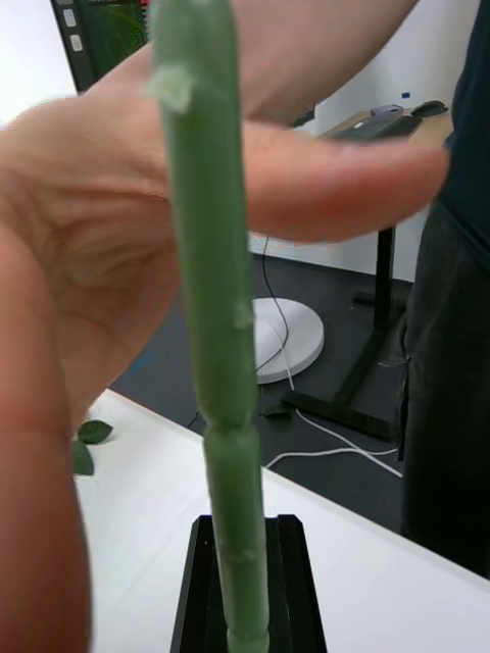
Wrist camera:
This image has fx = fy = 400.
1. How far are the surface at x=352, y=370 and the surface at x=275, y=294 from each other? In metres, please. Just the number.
0.67
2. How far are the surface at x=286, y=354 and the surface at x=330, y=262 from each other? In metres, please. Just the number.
0.73
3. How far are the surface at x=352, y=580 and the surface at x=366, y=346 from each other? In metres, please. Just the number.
1.35
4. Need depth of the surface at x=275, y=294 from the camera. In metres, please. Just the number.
2.03
